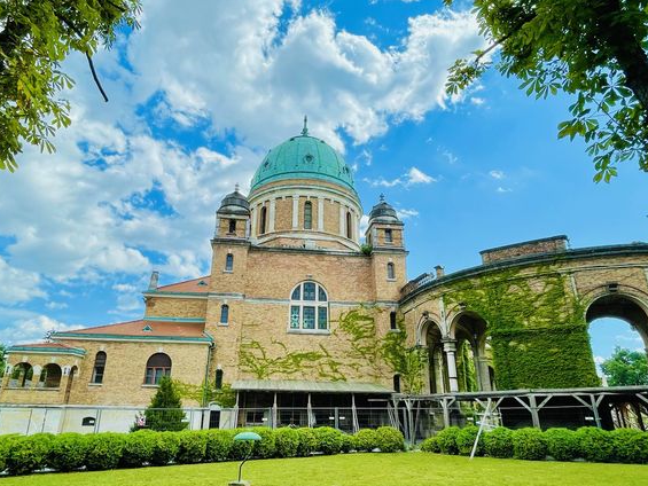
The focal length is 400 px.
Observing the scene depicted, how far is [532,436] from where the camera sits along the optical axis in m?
13.9

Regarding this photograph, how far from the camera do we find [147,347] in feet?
70.3

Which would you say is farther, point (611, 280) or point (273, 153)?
point (273, 153)

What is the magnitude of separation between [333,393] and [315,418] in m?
1.73

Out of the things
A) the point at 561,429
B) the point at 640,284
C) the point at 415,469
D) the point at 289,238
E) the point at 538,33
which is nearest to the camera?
the point at 538,33

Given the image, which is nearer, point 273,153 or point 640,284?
point 640,284

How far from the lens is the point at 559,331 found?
1754cm

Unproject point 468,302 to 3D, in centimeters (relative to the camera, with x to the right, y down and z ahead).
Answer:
(740, 306, 2060)

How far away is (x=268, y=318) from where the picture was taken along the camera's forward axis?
24860 millimetres

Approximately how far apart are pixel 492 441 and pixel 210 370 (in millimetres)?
14751

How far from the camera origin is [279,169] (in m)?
33.4

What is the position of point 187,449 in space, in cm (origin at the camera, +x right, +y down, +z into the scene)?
(-455, 690, 1280)

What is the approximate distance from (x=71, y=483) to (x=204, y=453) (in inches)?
182

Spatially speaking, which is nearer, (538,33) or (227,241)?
(538,33)

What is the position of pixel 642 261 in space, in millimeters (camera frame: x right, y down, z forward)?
(13334, 816, 17144)

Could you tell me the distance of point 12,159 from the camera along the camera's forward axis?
353cm

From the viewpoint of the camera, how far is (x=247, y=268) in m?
25.9

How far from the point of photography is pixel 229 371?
73.2ft

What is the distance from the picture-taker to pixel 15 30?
3398 millimetres

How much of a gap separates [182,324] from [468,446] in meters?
17.6

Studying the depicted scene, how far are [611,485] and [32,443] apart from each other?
47.9 ft

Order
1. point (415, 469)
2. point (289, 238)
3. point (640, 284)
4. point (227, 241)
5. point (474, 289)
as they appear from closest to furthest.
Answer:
1. point (415, 469)
2. point (640, 284)
3. point (474, 289)
4. point (227, 241)
5. point (289, 238)

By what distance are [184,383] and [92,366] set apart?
507 cm
